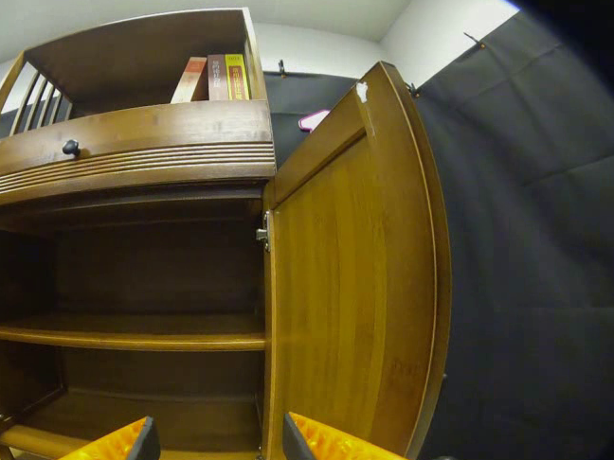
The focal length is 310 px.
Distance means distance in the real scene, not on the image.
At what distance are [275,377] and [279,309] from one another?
10.8 centimetres

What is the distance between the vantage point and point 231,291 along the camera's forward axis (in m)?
0.716

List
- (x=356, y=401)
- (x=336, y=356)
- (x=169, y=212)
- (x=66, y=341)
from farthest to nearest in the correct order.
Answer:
(x=169, y=212)
(x=66, y=341)
(x=336, y=356)
(x=356, y=401)

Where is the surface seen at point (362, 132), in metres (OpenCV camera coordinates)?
(0.036, -0.066, 0.173)

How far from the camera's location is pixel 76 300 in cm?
60.7

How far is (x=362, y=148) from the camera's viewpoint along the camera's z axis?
0.177m

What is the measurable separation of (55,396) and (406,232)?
0.915 metres

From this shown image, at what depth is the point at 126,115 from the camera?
38.6 cm

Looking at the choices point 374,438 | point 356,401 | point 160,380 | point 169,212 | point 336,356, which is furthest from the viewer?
point 160,380

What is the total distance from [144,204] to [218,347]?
0.265 metres

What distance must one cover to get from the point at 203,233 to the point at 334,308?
59.2cm

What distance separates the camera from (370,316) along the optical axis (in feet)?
0.549

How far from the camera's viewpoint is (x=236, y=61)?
0.661 m

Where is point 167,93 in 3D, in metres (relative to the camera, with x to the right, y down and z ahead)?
(-0.412, -0.543, 0.850)

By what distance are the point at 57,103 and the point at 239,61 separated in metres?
0.623

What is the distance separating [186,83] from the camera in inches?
24.24

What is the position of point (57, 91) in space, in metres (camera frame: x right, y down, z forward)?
(-0.757, -0.600, 0.673)

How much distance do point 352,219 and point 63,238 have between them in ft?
2.661

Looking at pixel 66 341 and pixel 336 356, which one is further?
pixel 66 341

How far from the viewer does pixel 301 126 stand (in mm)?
1098

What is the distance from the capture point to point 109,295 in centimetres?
63.8

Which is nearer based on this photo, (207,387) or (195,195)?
(195,195)

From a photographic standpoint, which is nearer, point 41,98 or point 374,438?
point 374,438
